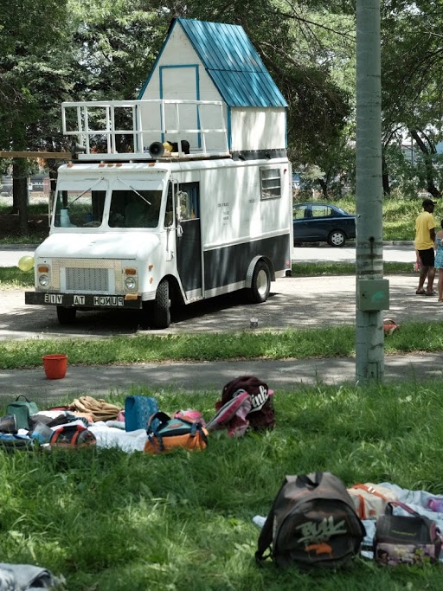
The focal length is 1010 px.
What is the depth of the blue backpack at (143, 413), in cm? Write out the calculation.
Edges: (140, 395), (140, 429)
Real size ≈ 29.0 cm
Apparent size = 429 − 395 = 34 px
Distance = focal length × real size ÷ apparent size = 1010 × 29.0 ÷ 34 = 861.5 cm
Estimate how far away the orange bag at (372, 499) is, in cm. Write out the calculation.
Edges: (350, 495), (396, 495)
Real size ≈ 29.0 cm
Apparent size = 396 − 350 = 46 px
Distance = focal length × real size ÷ apparent size = 1010 × 29.0 ÷ 46 = 636.7 cm
